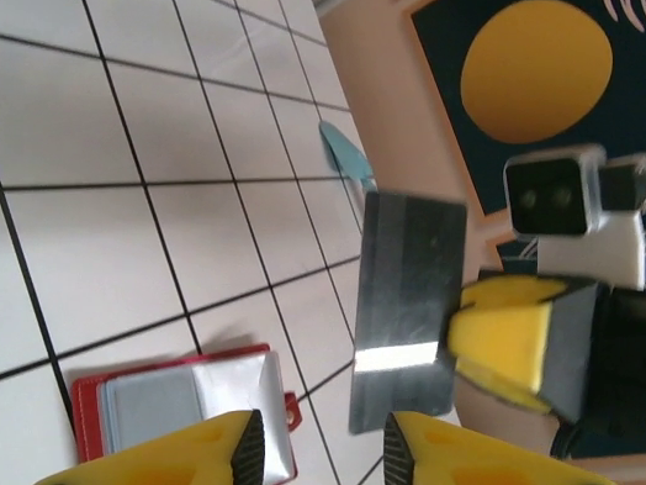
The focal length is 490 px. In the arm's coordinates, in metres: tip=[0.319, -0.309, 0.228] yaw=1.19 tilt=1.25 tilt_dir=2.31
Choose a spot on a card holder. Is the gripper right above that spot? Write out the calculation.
Card holder: at (178, 404)
Where the gripper would land: left of the image
Offset right in the image: about 0.119 m
Offset up in the image: about 0.066 m
Image right, in the arm's axes = (cos(yaw), sin(yaw)) = (cos(1.19), sin(1.19)) = (0.372, 0.928)
Image up, in the arm's axes = (-sin(yaw), cos(yaw)) = (-0.928, 0.372)
Move = offset right * image right + offset up * image up = 0.119 * (0.372, 0.928) + 0.066 * (-0.928, 0.372) = (-0.017, 0.135) m
Target = tip + move = (0.319, -0.309) + (-0.017, 0.135) = (0.302, -0.174) m
Distance to move = sqrt((-0.017)^2 + 0.135^2) = 0.136 m
Lined up (within 0.02 m)? 0.136 >= 0.02, so no
